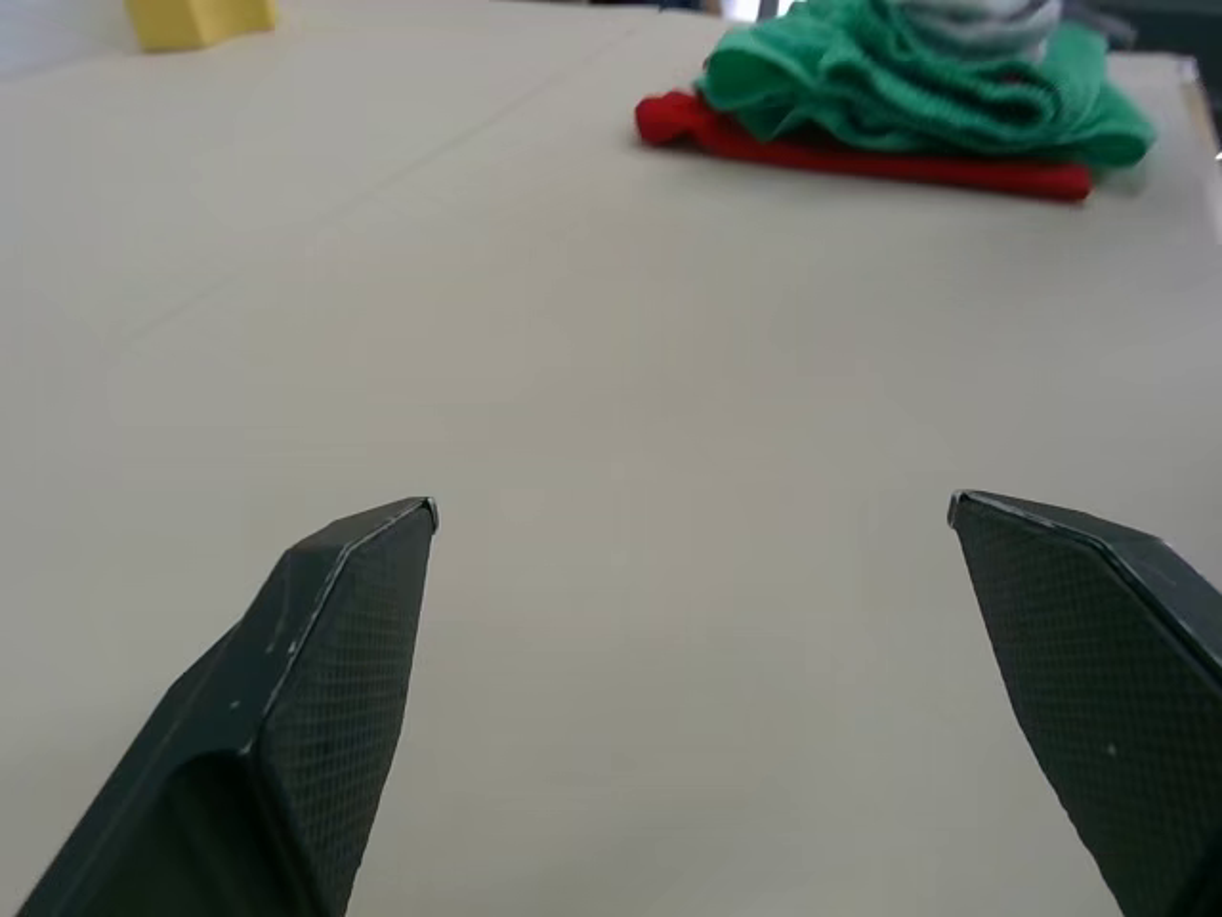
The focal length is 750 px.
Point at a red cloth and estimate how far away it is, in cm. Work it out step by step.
Position in the image: (676, 115)
Endpoints: (635, 112), (1086, 193)
Size in the image = √((1086 - 635)² + (193 - 112)²) = 458 px
Physical size ≈ 25.3 cm
Distance = focal length · physical size / size in the image = 750 · 25.3 / 458 = 41.4 cm
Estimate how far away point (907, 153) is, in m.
0.404
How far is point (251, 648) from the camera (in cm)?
6.2
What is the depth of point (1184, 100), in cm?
54.6
